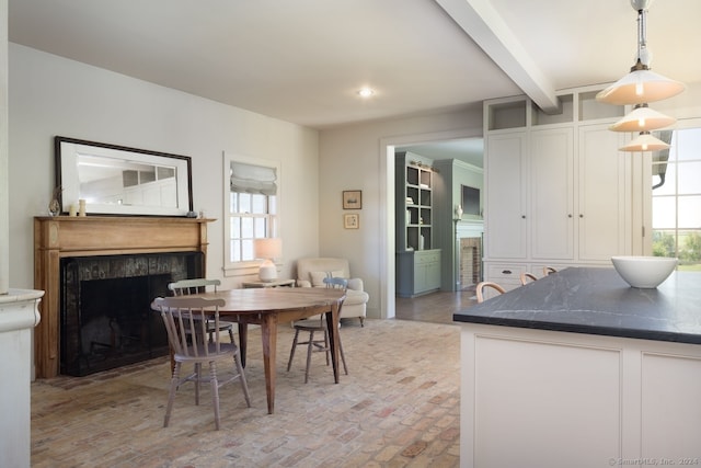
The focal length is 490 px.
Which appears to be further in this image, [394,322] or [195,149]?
[394,322]

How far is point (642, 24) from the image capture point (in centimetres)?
295

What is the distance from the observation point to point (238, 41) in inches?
150

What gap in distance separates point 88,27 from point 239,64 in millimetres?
1212

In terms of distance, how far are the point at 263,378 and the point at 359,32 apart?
2.79 meters

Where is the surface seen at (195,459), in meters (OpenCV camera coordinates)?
(-0.80, 1.17, 2.51)

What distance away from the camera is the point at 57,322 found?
394cm

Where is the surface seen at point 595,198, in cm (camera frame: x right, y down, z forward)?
(256, -37, 507)

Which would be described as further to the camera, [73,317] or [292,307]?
[73,317]

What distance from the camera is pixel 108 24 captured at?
3.50 metres

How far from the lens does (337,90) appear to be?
5137mm

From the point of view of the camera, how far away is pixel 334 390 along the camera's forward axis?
142 inches

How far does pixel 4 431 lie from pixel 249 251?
14.2ft

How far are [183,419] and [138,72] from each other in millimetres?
3191

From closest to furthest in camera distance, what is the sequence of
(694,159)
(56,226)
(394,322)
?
(56,226) → (694,159) → (394,322)

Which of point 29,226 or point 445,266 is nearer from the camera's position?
point 29,226

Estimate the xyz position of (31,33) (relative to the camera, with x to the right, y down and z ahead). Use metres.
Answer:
(-2.38, -1.49, 3.61)

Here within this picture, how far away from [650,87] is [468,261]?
8.35m

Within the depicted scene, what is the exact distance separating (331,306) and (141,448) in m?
1.54

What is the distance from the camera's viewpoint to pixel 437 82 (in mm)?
4863

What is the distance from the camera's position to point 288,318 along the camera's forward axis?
10.8 ft

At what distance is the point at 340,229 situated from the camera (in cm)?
705

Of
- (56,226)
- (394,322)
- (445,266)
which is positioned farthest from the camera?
(445,266)
